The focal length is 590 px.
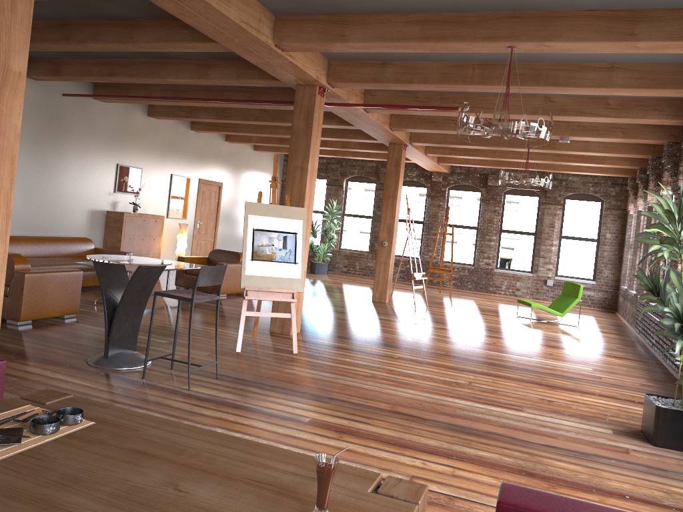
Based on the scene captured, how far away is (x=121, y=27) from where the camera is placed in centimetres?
642

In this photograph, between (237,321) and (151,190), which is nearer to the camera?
(237,321)

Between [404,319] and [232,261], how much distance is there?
3.21m

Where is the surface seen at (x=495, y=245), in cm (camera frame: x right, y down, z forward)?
(403, 44, 1547)

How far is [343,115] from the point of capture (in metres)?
9.03

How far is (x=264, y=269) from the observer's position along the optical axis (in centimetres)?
635

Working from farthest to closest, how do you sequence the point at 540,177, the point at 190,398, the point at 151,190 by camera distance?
the point at 151,190 > the point at 540,177 > the point at 190,398

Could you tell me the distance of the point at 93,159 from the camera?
10.4 metres

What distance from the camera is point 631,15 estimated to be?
15.5 feet

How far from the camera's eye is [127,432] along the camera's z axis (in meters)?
2.26

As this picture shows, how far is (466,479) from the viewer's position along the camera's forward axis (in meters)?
3.52

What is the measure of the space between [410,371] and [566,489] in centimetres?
261

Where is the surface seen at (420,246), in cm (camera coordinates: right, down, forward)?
(217, 48, 1624)

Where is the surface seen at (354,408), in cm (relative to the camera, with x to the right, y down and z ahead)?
(10, 141, 464)

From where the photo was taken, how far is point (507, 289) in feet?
50.2

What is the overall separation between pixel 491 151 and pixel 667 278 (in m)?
7.85

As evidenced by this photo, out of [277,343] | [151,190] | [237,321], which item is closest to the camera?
[277,343]

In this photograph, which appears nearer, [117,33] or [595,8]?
[595,8]

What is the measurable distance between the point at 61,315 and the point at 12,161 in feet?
12.8

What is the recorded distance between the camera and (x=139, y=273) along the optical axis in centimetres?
502

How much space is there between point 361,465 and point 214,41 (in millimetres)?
4379

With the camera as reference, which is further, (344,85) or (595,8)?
(344,85)

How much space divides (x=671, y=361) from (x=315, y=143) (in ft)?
17.8
